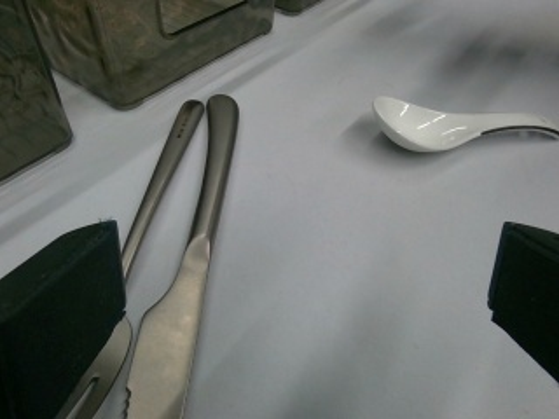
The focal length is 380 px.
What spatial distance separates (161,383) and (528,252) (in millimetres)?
114

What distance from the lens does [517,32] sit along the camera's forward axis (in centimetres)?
34.3

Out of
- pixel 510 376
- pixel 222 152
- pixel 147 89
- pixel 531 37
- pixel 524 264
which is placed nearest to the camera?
pixel 524 264

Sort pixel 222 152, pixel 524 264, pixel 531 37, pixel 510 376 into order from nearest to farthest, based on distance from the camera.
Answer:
pixel 524 264 → pixel 510 376 → pixel 222 152 → pixel 531 37

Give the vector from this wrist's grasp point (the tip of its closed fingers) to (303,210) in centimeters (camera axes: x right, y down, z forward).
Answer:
(0.4, -0.7, 6.9)

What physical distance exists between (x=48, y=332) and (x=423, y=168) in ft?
0.644

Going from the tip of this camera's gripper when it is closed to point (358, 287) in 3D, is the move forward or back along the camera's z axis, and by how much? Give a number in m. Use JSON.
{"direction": "forward", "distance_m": 0.045}

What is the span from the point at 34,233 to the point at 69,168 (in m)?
0.039

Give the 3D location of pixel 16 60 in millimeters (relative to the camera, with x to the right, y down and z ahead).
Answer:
(-108, -61, 152)

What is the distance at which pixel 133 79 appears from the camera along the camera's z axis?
0.679 ft

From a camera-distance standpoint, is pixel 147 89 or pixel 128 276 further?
pixel 147 89

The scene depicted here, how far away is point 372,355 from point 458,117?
0.152 metres

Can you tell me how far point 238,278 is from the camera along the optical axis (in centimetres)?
15.5

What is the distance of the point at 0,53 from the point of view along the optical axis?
0.478 ft

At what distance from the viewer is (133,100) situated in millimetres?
214

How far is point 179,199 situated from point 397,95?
16.6 cm

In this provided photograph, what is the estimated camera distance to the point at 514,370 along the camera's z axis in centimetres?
14.3

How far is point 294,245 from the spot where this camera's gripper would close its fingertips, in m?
0.056

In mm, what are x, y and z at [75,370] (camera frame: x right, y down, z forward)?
(-37, 29, 67)

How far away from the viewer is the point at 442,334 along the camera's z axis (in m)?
0.149

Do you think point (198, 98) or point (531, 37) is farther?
point (531, 37)

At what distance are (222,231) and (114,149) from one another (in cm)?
7.7

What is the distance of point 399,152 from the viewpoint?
0.217 metres

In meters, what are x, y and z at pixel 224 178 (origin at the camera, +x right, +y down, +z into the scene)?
(-0.027, -0.015, 0.186)

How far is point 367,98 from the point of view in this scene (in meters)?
0.249

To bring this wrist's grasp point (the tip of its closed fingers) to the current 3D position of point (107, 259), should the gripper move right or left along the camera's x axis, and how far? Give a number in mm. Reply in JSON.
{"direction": "left", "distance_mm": 43}

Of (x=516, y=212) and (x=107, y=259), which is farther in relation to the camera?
(x=516, y=212)
